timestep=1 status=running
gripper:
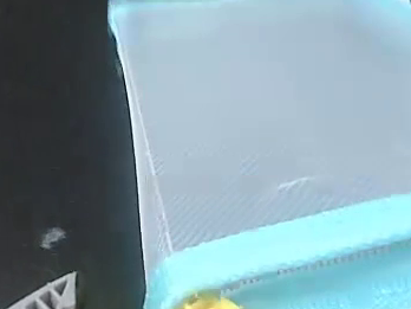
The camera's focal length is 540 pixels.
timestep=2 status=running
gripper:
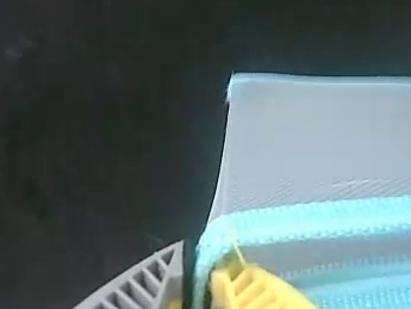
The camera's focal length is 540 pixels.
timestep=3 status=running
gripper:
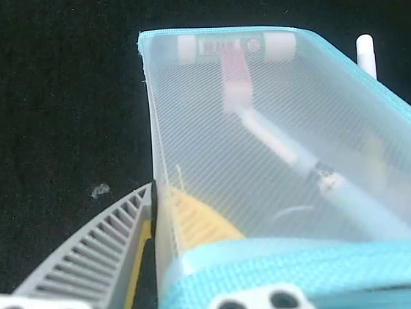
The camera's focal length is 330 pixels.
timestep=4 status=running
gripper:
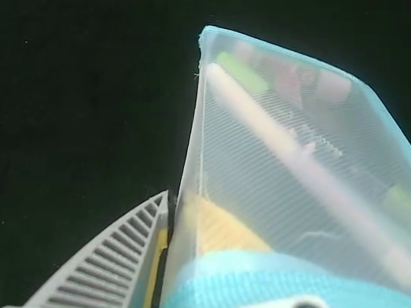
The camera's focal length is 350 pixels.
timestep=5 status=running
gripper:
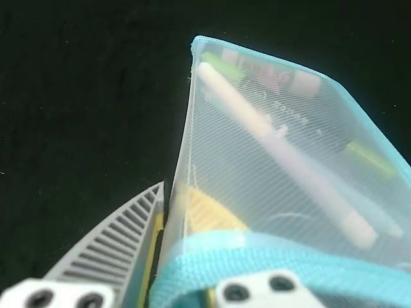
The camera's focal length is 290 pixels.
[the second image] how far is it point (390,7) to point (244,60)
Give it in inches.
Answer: 3.9 inches.
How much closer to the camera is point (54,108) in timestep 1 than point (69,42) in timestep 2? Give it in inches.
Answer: 3.9 inches.
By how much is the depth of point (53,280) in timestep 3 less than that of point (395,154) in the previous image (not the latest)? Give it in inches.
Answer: 5.4 inches.
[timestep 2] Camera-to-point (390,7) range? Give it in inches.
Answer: 13.7 inches.
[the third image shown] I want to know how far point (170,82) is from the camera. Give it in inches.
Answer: 8.7 inches.
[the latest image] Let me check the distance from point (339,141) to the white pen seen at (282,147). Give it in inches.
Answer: 1.9 inches.
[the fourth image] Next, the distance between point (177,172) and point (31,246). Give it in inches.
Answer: 4.0 inches.
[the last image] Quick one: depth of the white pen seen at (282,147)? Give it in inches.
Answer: 8.6 inches.
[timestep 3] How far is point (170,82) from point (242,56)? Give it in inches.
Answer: 2.0 inches.
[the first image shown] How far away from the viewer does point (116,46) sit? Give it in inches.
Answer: 11.4 inches.
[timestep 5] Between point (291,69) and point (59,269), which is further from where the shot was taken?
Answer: Point (291,69).
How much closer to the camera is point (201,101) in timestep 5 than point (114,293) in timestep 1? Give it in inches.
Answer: 2.0 inches.
